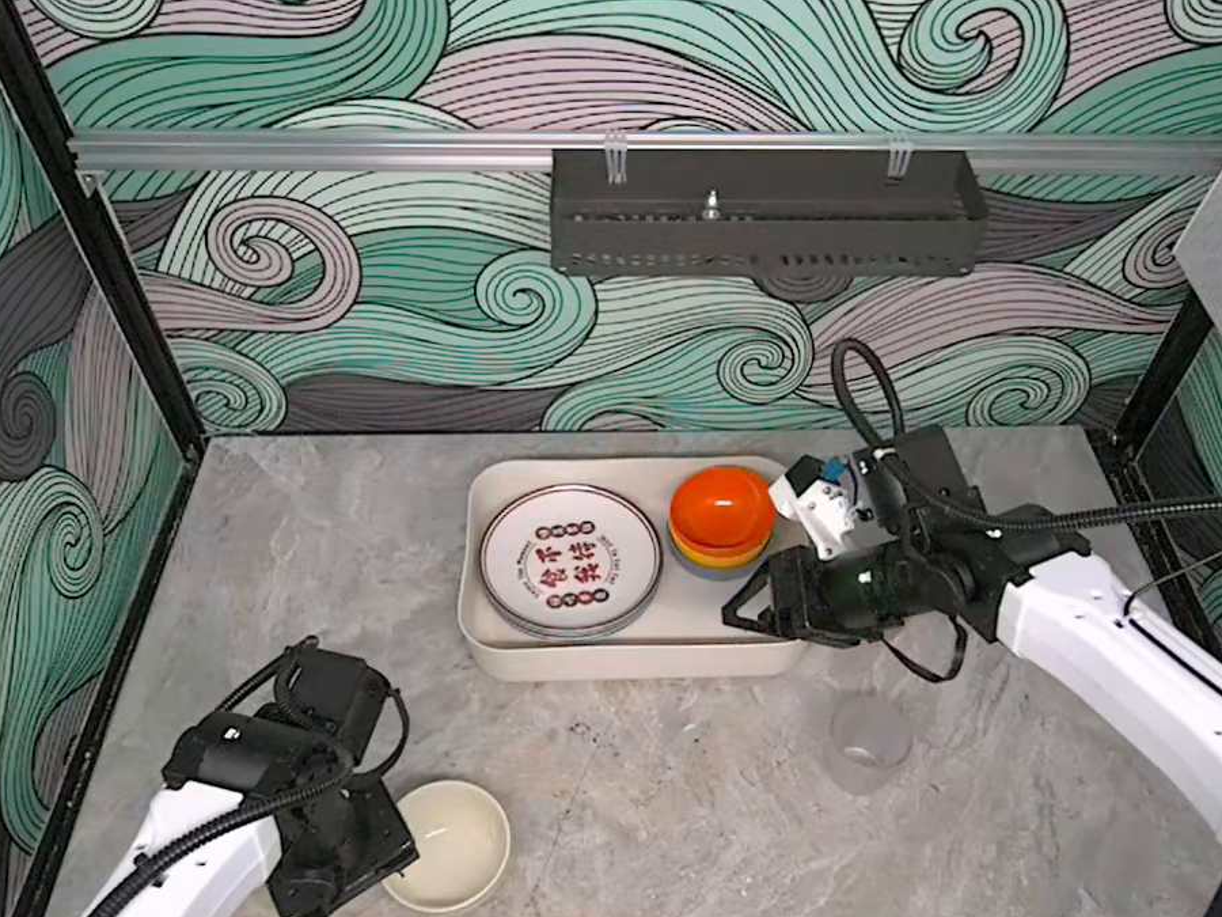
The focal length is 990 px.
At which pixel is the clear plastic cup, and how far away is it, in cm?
(866, 747), 96.5 cm
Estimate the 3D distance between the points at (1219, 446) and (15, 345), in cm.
126.8
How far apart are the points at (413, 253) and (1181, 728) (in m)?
0.888
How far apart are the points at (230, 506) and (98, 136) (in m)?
0.417
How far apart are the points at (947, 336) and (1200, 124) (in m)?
0.326
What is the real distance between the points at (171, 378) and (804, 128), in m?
0.793
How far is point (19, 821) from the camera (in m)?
0.928
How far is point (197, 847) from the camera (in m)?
0.503
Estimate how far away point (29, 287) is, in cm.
95.7
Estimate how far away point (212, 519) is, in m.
1.164
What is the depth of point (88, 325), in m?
1.067
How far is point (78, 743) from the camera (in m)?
1.024
